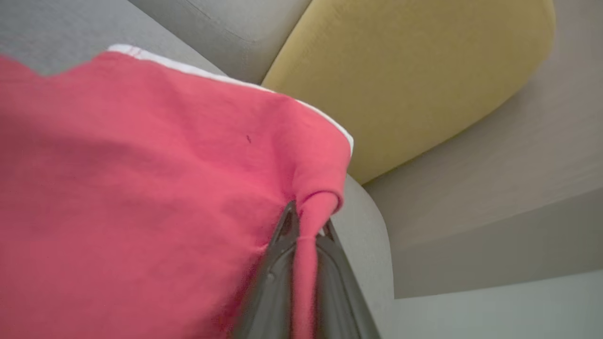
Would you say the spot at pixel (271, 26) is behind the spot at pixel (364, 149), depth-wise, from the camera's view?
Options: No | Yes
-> Yes
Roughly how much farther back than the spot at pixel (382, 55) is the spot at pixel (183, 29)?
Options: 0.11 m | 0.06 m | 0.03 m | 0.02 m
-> 0.06 m
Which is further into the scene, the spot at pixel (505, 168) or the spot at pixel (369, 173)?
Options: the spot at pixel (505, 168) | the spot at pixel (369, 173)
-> the spot at pixel (369, 173)
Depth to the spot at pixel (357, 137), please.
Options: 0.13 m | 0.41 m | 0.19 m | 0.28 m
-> 0.41 m
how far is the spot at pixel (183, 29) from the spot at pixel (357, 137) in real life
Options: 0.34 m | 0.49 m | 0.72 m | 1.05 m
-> 0.34 m
